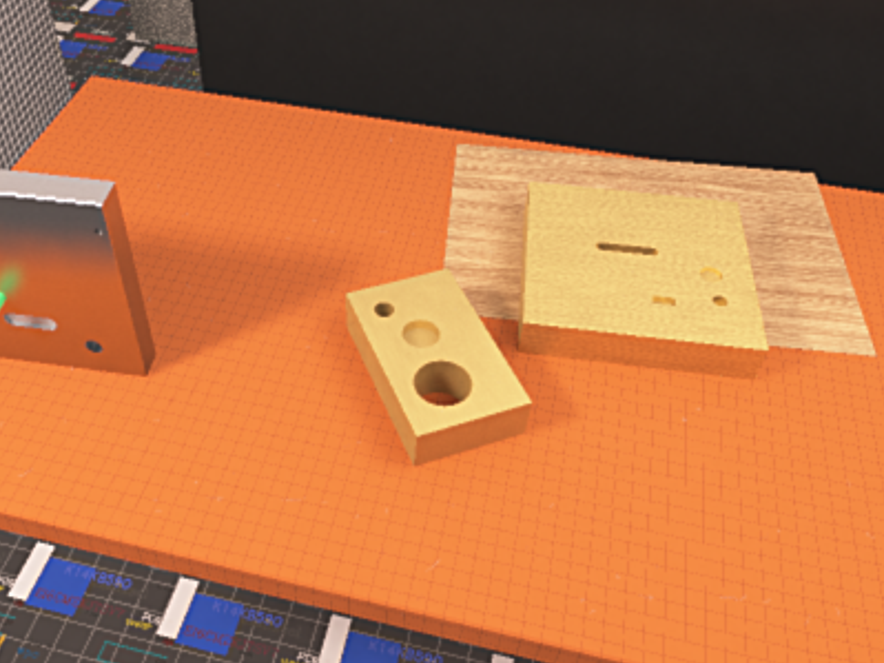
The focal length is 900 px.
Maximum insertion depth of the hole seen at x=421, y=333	1.0cm
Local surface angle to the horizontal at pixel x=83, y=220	90°
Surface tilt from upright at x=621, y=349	0°
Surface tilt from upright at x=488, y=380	90°
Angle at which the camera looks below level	47°
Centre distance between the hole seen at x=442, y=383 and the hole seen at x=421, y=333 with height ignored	5.2cm
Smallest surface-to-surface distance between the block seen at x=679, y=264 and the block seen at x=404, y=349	3.2cm
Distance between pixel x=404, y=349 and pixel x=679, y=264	25.5cm
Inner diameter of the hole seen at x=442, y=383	4.4cm
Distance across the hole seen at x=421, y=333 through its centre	3.0cm
